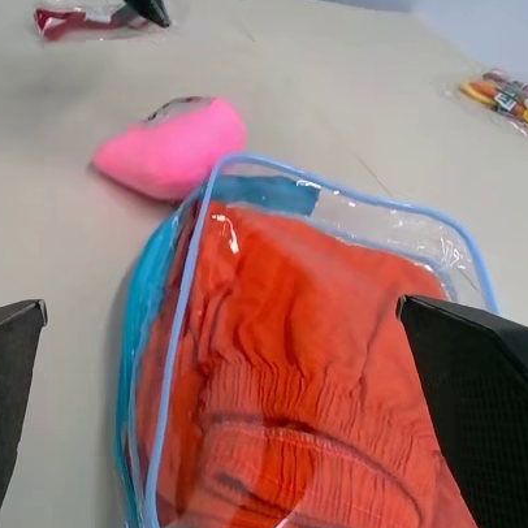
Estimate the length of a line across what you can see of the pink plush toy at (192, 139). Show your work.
Actual span ~ 8.3 cm
Edge pixels: (123, 184), (236, 112)
Apparent span = sqrt((236 - 123)**2 + (184 - 112)**2) = 134 px
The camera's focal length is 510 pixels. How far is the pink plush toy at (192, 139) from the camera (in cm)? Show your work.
Distance = focal length * actual span / apparent span = 510 * 8.3 / 134 = 31.6 cm
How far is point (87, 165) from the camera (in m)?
0.34
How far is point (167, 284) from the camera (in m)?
0.25
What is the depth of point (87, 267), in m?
0.28
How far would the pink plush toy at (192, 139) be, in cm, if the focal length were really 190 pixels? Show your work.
Distance = focal length * actual span / apparent span = 190 * 8.3 / 134 = 11.8 cm
